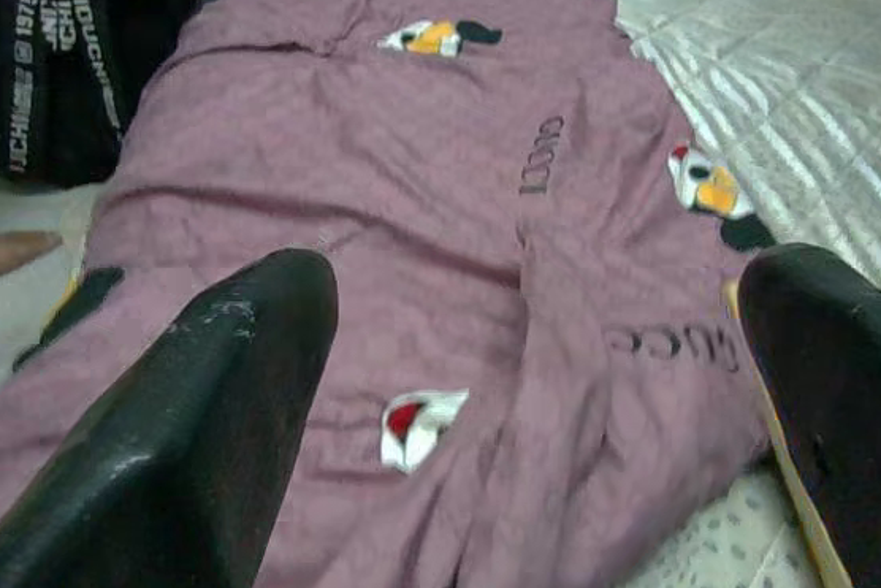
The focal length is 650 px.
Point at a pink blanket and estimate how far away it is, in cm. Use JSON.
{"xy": [480, 183], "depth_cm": 49.3}
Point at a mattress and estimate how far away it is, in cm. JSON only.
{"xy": [824, 43], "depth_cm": 80.8}
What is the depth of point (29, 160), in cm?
93.8
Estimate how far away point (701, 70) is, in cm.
71.6
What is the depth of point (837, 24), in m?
0.858
